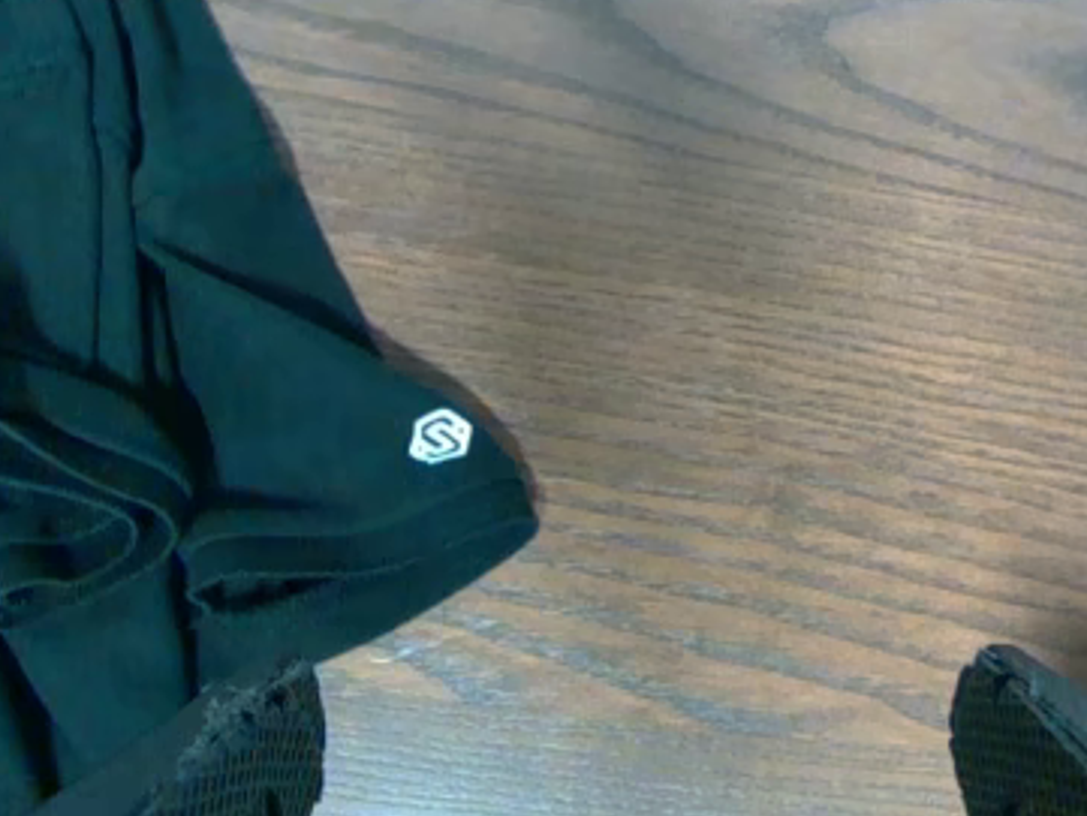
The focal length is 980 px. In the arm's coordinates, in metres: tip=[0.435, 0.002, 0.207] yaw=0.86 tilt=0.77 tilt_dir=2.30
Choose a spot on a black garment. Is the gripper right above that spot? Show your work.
Black garment: pixel (70, 477)
Where the gripper would land: (549, 676)
Error right in the image ≈ -0.132 m
Error up in the image ≈ 0.049 m
Image right, in the arm's axes = (cos(yaw), sin(yaw)) = (cos(0.86), sin(0.86)) = (0.652, 0.758)
Image up, in the arm's axes = (-sin(yaw), cos(yaw)) = (-0.758, 0.652)
Move = error right · image right + error up · image up = -0.132 · (0.652, 0.758) + 0.049 · (-0.758, 0.652) = (-0.123, -0.068) m
Goal = tip + move = (0.435, 0.002) + (-0.123, -0.068) = (0.312, -0.066) m
Length of the move = √((-0.123)² + (-0.068)²) = 0.141 m
Lined up (within 0.02 m)? 0.141 ≥ 0.02, so no
